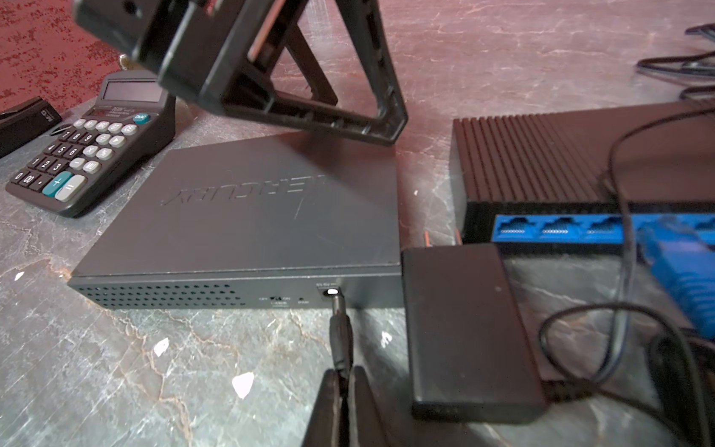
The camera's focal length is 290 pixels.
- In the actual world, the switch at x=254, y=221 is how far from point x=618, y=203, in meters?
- ~0.140 m
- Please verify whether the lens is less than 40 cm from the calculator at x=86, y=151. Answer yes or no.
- Yes
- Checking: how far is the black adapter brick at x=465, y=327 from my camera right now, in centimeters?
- 8.9 cm or so.
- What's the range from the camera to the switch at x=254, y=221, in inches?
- Its depth is about 5.2 in.
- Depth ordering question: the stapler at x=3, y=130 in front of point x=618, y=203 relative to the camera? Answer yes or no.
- No
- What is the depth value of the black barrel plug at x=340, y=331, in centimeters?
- I'd estimate 10.0 cm.
